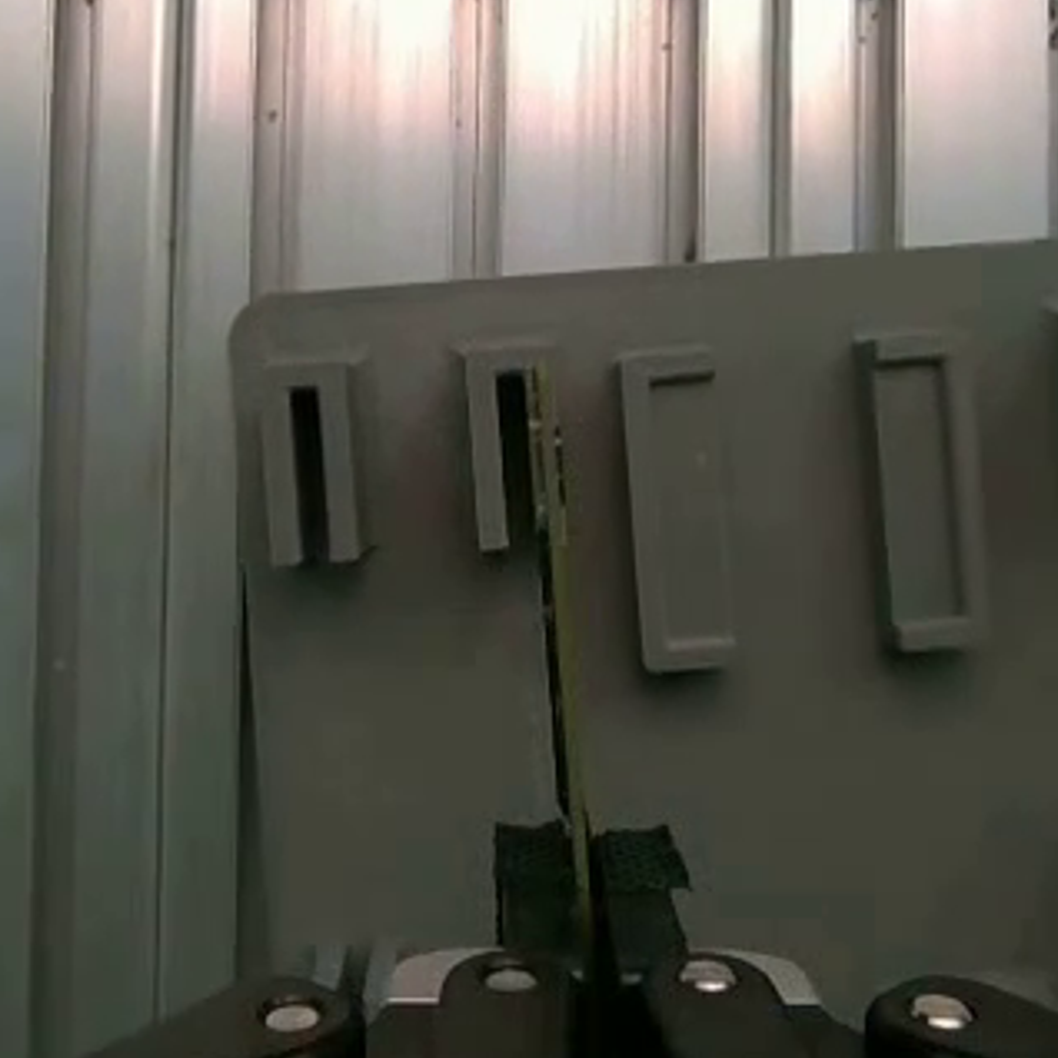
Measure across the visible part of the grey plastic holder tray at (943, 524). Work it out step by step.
True size: about 14.3 cm
Edge pixels: (805, 262), (853, 1005)
Size in the image = sqrt((853 - 805)^2 + (1005 - 262)^2) = 745 px
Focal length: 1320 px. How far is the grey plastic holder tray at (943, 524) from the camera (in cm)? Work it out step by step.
Distance = focal length * true size / size in the image = 1320 * 14.3 / 745 = 25.3 cm
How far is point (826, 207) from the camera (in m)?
0.263
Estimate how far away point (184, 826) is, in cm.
25.5
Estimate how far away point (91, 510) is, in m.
0.257
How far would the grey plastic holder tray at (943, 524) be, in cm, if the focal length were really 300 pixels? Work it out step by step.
Distance = focal length * true size / size in the image = 300 * 14.3 / 745 = 5.8 cm
